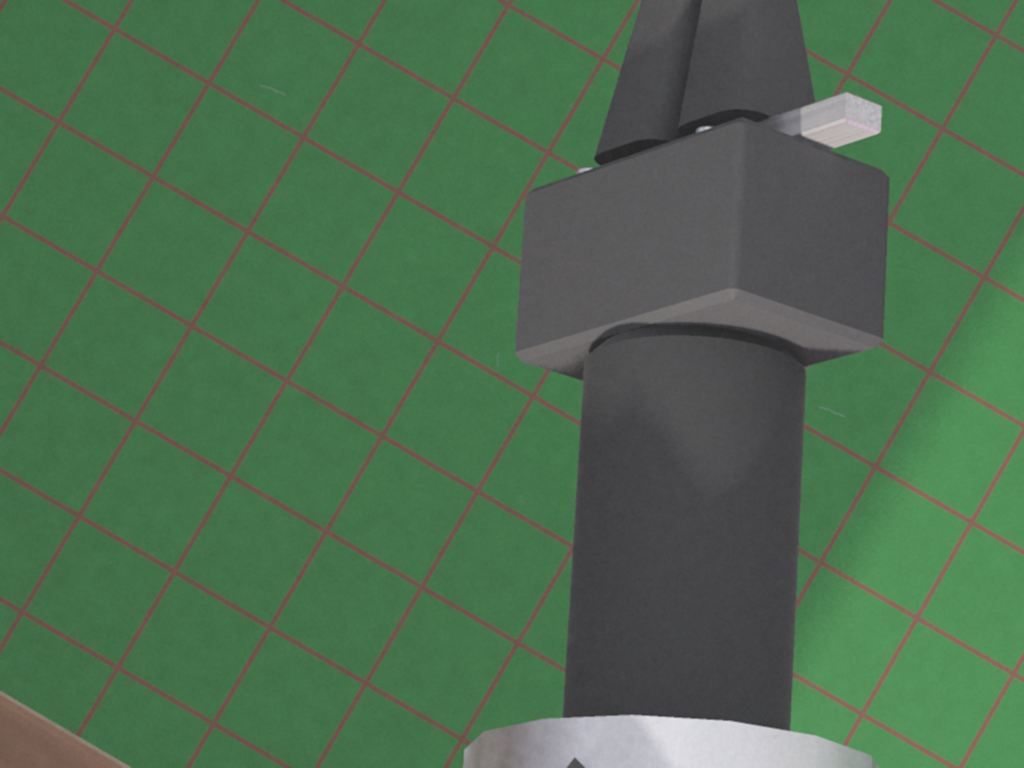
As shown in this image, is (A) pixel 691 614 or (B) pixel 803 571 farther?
(B) pixel 803 571

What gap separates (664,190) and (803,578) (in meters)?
1.270

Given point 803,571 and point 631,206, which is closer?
point 631,206

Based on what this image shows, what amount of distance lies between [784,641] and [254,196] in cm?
130.9

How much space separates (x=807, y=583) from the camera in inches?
79.56

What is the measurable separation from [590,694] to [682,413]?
5.4cm

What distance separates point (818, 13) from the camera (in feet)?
6.725

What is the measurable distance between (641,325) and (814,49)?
4.272 feet

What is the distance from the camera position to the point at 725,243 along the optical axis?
746 millimetres

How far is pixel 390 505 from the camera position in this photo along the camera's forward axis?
6.640ft

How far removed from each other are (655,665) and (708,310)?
2.60 inches

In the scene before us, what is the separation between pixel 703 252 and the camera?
750 mm

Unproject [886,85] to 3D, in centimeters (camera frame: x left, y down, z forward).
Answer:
(-18.7, -14.9, 204.6)

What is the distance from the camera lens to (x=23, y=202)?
203.9cm

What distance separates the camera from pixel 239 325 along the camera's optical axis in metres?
2.033

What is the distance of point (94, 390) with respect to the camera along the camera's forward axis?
2.029 meters

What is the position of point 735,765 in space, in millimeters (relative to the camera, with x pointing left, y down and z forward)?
(-39, 66, 715)

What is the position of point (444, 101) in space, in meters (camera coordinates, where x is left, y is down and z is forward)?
(0.034, -0.141, 2.044)

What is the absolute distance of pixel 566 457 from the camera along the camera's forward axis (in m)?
2.027

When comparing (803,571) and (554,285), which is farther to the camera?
(803,571)

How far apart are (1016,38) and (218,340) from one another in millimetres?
425
